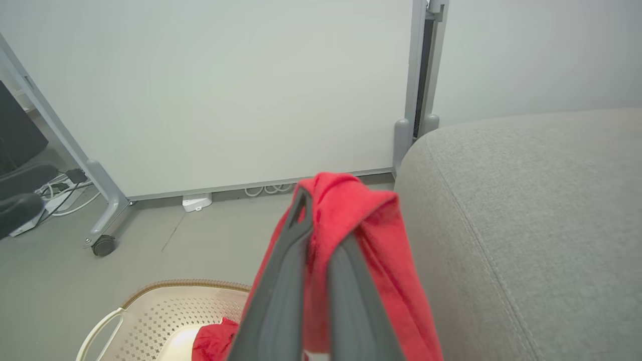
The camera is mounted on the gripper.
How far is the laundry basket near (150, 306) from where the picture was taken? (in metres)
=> It's roughly 0.460 metres from the lens.
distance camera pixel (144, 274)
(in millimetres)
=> That's 663 millimetres.
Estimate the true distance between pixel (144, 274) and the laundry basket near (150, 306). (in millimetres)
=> Best guess: 258 millimetres.
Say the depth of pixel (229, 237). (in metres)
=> Somewhere near 0.732 metres.
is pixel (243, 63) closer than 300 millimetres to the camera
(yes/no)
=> no
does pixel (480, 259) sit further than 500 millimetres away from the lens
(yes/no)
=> no
